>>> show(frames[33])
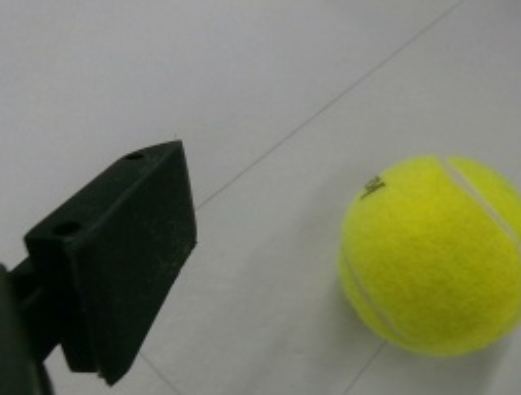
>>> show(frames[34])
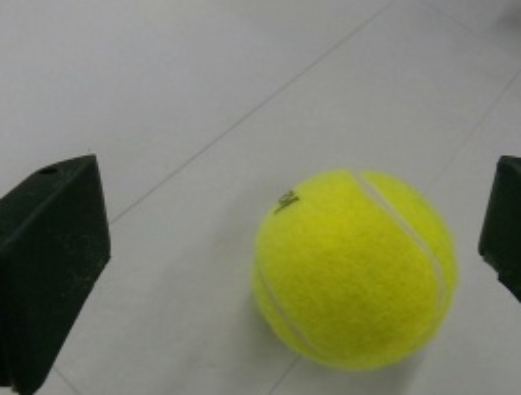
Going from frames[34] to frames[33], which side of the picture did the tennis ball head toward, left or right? right
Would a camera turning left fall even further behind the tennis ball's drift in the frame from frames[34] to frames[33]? yes
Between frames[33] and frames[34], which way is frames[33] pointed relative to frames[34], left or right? left
